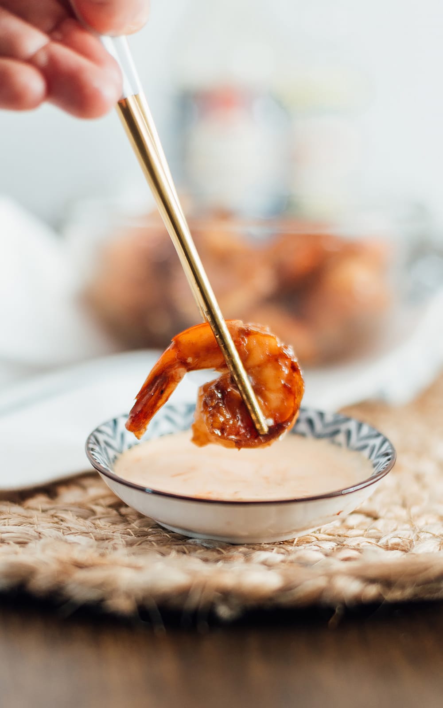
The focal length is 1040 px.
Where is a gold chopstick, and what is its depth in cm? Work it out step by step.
Location: (174, 217)
Edges: (106, 39), (259, 432)
Apparent size = √((259 - 106)² + (432 - 39)²) = 422 px
Actual size ≈ 12.0 cm
Distance = focal length · actual size / apparent size = 1040 · 12.0 / 422 = 29.6 cm
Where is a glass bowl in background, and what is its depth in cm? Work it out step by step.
Location: (252, 279)
Edges: (88, 277), (400, 282)
Apparent size = √((400 - 88)² + (282 - 277)²) = 312 px
Actual size ≈ 15.2 cm
Distance = focal length · actual size / apparent size = 1040 · 15.2 / 312 = 50.7 cm
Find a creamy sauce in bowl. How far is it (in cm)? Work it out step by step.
Location: (243, 469)
Edges: (113, 467), (371, 471)
Apparent size = √((371 - 113)² + (471 - 467)²) = 258 px
Actual size ≈ 8.5 cm
Distance = focal length · actual size / apparent size = 1040 · 8.5 / 258 = 34.3 cm
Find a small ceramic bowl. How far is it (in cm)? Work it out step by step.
Location: (241, 512)
Edges: (102, 478), (379, 482)
Apparent size = √((379 - 102)² + (482 - 478)²) = 277 px
Actual size ≈ 8.3 cm
Distance = focal length · actual size / apparent size = 1040 · 8.3 / 277 = 31.2 cm
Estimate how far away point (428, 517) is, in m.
0.357
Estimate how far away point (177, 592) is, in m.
0.290
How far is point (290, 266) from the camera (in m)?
0.500
